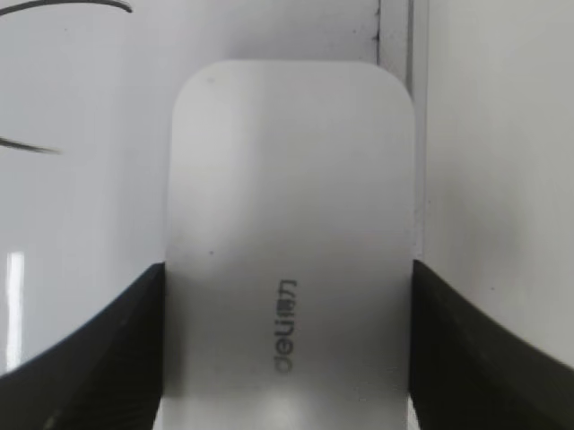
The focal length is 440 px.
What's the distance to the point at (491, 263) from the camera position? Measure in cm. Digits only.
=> 16.7
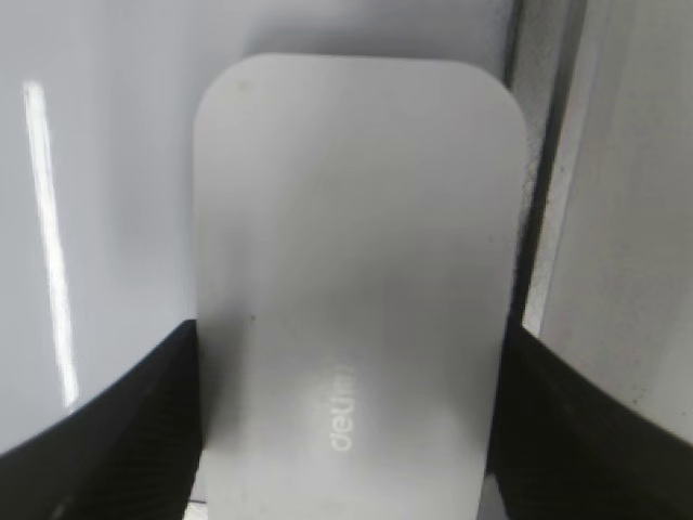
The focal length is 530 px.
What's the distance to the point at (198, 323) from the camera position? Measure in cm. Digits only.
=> 10.5
